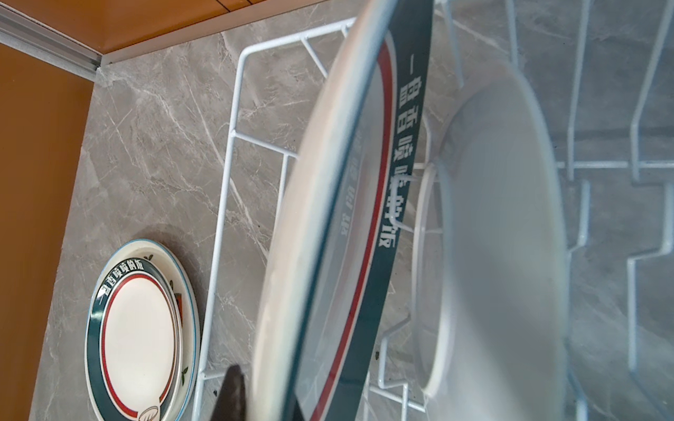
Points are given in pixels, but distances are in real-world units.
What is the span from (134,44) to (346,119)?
0.584 metres

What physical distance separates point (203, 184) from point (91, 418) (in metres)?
0.327

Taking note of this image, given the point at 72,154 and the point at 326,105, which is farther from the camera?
the point at 72,154

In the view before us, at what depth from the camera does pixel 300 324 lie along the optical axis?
6.5cm

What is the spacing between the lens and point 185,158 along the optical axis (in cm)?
40.4

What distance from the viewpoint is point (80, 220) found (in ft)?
1.614

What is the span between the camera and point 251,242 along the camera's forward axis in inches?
13.69

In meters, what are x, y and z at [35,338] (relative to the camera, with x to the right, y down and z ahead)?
(-0.520, 0.211, 0.535)

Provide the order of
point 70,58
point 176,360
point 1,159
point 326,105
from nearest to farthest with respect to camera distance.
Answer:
1. point 326,105
2. point 176,360
3. point 1,159
4. point 70,58

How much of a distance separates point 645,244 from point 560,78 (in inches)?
4.00

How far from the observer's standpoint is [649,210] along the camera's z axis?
0.780 feet

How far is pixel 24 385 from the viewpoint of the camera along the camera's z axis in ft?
1.736

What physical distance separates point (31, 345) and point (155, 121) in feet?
1.454

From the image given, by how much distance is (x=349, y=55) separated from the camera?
73 mm

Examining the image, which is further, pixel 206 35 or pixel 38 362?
pixel 38 362

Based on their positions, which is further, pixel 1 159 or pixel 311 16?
pixel 1 159

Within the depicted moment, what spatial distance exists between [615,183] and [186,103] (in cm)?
40.0

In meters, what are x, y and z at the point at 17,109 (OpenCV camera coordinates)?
(-0.516, -0.152, 0.471)

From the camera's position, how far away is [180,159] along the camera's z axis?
40.5 cm

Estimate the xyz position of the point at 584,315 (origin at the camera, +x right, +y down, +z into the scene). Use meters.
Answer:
(0.135, 0.054, 0.244)

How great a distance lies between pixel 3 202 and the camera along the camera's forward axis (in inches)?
18.48

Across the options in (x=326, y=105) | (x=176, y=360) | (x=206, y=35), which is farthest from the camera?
(x=206, y=35)

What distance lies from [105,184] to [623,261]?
55.4 centimetres
